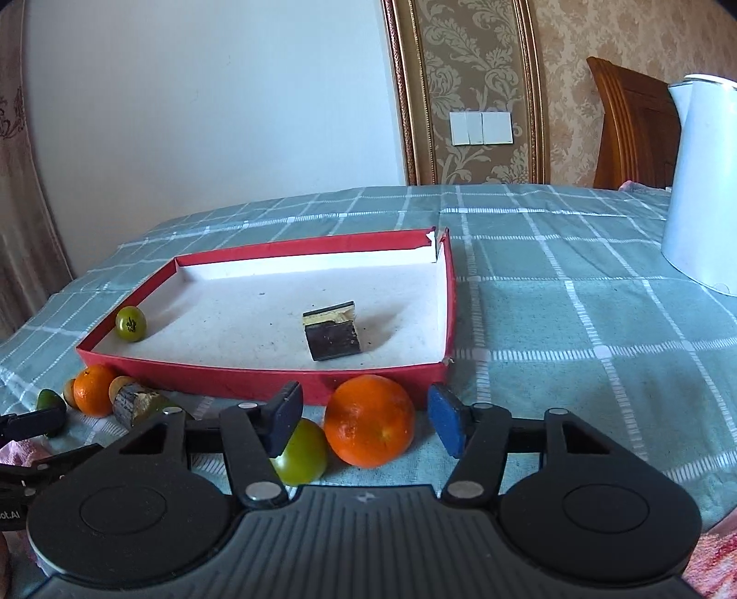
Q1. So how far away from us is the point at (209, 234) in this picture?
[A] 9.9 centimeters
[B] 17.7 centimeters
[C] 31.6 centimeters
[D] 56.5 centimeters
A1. [D]

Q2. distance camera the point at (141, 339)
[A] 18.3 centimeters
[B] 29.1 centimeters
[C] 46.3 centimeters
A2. [B]

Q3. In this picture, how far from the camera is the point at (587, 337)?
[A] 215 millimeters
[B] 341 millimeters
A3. [A]

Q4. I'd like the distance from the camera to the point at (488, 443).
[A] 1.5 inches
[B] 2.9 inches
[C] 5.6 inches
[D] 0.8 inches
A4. [B]

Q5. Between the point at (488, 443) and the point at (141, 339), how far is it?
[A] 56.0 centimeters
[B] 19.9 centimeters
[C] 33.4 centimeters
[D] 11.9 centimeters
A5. [C]

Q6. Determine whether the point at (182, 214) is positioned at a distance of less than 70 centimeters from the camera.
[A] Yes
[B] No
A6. [B]

